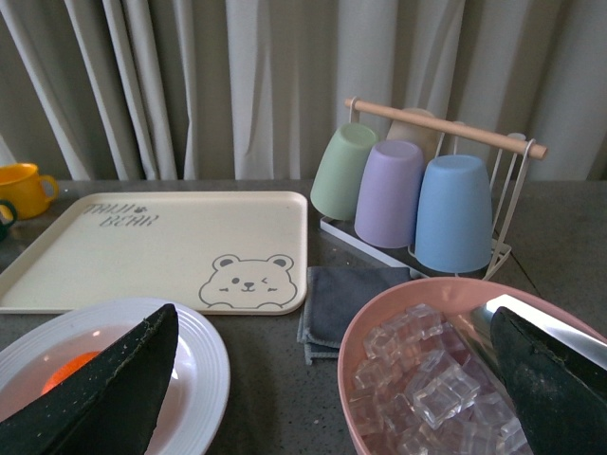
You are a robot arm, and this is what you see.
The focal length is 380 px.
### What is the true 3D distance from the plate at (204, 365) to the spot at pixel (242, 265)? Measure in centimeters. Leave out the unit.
16.8

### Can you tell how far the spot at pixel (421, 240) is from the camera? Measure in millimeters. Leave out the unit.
401

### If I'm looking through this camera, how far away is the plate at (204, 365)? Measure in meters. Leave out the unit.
0.341

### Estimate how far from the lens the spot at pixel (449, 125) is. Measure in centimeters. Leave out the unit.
42.6

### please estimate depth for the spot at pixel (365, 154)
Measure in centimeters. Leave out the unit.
42.4

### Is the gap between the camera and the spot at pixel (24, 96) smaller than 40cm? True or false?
False

